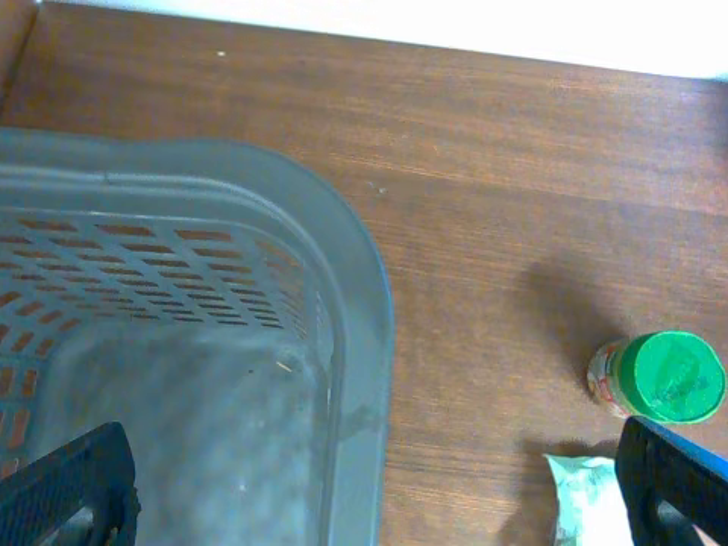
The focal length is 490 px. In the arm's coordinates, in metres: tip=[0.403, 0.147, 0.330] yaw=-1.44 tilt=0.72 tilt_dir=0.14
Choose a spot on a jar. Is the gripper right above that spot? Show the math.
Jar: at (657, 373)
Where the gripper would land: (375, 433)
Offset right in the picture: about 0.202 m
Offset up in the picture: about 0.035 m
Picture right, in the arm's axes = (cos(yaw), sin(yaw)) = (cos(-1.44), sin(-1.44)) = (0.130, -0.991)
Picture up, in the arm's axes = (-sin(yaw), cos(yaw)) = (0.991, 0.130)
Move = offset right * picture right + offset up * picture up = 0.202 * (0.130, -0.991) + 0.035 * (0.991, 0.130) = (0.061, -0.196) m
New position = tip + move = (0.403, 0.147) + (0.061, -0.196) = (0.464, -0.049) m
Distance to move = sqrt(0.061^2 + (-0.196)^2) = 0.205 m
Lined up (within 0.02 m)? 0.205 >= 0.02, so no
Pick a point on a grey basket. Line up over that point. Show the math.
Grey basket: at (141, 285)
Where the gripper would land: (375, 433)
Offset right in the picture: about -0.153 m
Offset up in the picture: about 0.082 m
Picture right, in the arm's axes = (cos(yaw), sin(yaw)) = (cos(-1.44), sin(-1.44)) = (0.130, -0.991)
Picture up, in the arm's axes = (-sin(yaw), cos(yaw)) = (0.991, 0.130)
Move = offset right * picture right + offset up * picture up = -0.153 * (0.130, -0.991) + 0.082 * (0.991, 0.130) = (0.061, 0.162) m
New position = tip + move = (0.403, 0.147) + (0.061, 0.162) = (0.464, 0.309) m
Distance to move = sqrt(0.061^2 + 0.162^2) = 0.173 m
Lined up already (within 0.02 m)? 0.173 >= 0.02, so no
